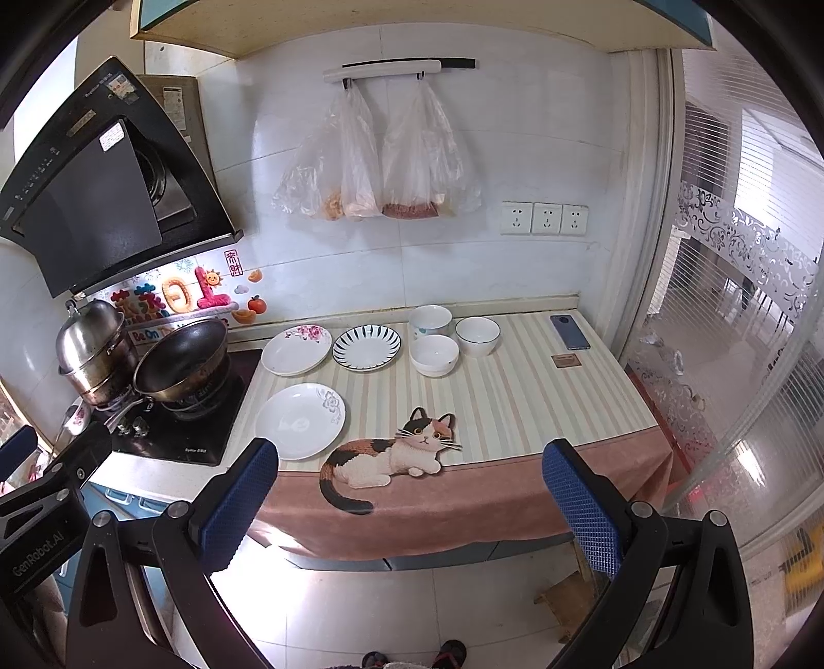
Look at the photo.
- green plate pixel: no green plate in this image
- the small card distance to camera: 0.78 m
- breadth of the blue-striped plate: 0.19 m
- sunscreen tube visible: no
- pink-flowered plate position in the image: (295, 350)
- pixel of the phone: (569, 332)
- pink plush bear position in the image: not in frame
